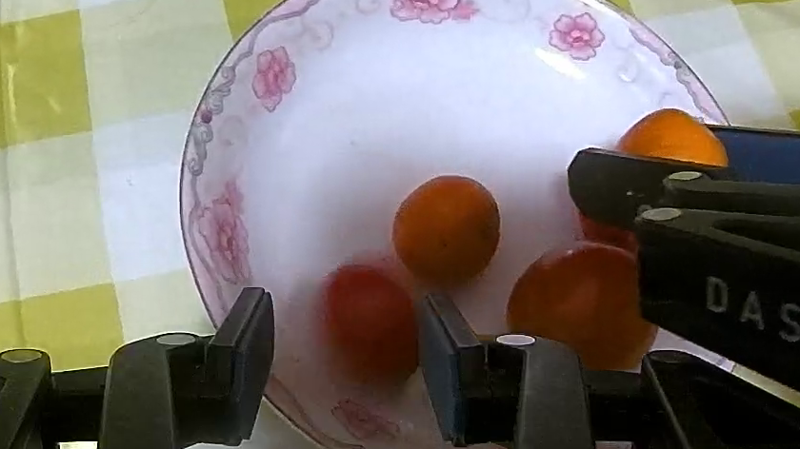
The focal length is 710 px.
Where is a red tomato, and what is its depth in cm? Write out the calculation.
Pixel: (370, 315)
Edge pixels: (370, 266), (370, 380)
Span in pixels = 380 - 266 = 114 px
Physical span: about 3.1 cm
Distance = focal length * physical span / span in pixels = 710 * 3.1 / 114 = 19.3 cm
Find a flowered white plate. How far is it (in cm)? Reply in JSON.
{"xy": [402, 70], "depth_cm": 24.6}
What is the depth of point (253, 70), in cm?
21.9
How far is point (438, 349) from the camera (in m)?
0.12
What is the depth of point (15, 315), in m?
0.20
